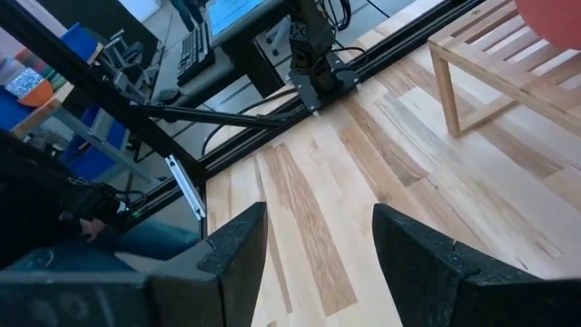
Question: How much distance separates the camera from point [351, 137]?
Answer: 0.554m

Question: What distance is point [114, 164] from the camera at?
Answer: 2.492m

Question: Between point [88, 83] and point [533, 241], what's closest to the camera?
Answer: Point [533, 241]

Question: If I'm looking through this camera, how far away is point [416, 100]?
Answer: 0.532m

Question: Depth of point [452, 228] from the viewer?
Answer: 0.370m

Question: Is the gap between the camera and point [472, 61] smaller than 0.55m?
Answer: Yep

